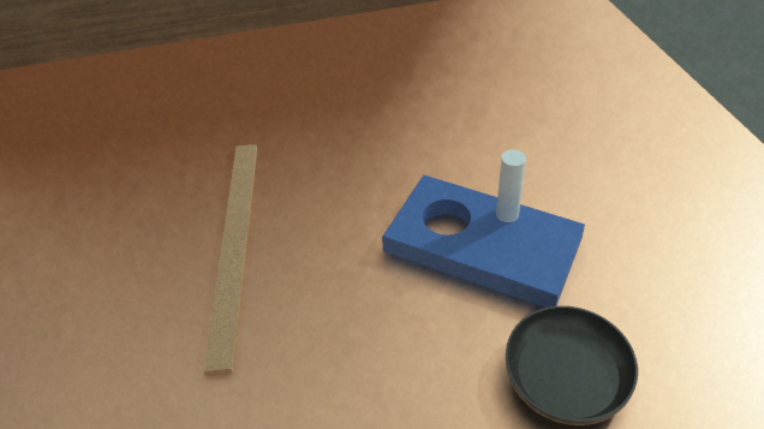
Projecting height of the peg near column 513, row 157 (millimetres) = 53
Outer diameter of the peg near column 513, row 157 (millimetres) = 16
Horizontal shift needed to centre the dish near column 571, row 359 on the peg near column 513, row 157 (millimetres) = 120
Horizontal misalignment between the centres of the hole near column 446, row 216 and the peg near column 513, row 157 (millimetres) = 43
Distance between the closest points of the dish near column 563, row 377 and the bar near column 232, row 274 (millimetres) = 160
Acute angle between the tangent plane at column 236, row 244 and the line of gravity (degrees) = 90
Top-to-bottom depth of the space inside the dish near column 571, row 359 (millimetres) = 12
